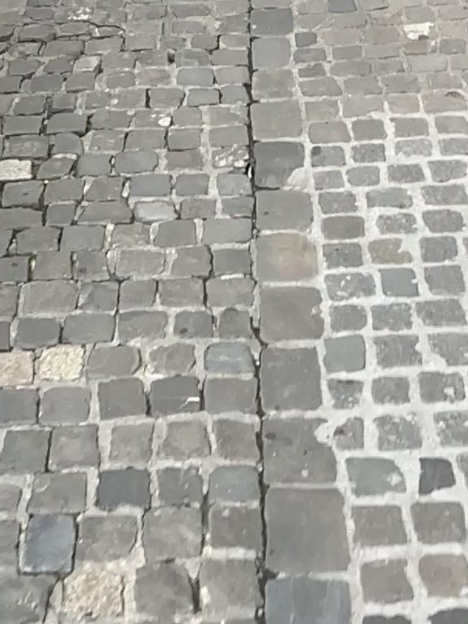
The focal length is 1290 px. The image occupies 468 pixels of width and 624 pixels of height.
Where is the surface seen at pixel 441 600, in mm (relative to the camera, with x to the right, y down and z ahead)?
(311, 427, 2014)

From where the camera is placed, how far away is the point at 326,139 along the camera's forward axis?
10.0ft

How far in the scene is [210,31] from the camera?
352cm

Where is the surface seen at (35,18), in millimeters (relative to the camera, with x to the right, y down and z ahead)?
(-569, -834, 3614)

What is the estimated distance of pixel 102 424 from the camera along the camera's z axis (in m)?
2.33

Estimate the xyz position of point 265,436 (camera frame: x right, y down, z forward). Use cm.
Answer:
(6, 21, 230)

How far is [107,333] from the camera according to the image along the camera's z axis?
99.4 inches

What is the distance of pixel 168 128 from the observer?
312 cm

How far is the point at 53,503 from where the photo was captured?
7.20ft

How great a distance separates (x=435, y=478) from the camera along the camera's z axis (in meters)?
2.21

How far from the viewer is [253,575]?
2068 millimetres

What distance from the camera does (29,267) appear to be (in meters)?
2.70
